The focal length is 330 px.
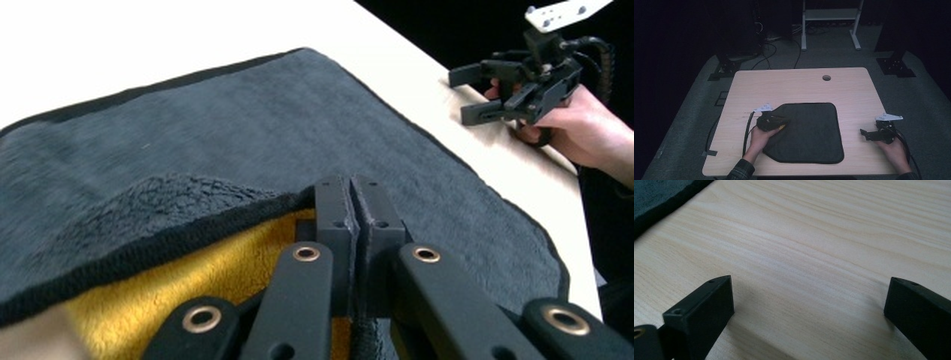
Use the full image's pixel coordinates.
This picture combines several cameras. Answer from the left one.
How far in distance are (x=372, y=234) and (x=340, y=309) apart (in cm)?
2.0

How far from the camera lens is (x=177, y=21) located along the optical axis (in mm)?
265

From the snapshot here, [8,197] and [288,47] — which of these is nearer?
[8,197]

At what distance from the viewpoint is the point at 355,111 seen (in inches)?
11.28

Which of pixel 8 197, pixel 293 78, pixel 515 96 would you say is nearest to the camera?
pixel 8 197

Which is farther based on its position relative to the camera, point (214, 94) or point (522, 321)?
point (214, 94)

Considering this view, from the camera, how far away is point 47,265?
9.6cm

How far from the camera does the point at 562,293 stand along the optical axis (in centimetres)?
24.2

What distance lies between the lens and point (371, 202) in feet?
0.297

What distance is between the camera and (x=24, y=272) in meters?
0.095

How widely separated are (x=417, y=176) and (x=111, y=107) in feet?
0.709

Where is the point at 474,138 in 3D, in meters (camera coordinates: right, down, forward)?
(0.176, -0.046, 0.361)

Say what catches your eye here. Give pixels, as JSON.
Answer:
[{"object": "yellow underside", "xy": [186, 293]}]

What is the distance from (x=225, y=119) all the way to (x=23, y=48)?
11.5 cm

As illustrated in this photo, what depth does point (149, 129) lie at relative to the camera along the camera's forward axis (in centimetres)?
18.1

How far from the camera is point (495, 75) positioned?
0.414 metres

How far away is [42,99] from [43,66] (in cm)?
2.8

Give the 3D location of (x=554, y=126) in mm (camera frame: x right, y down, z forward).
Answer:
(267, -60, 363)
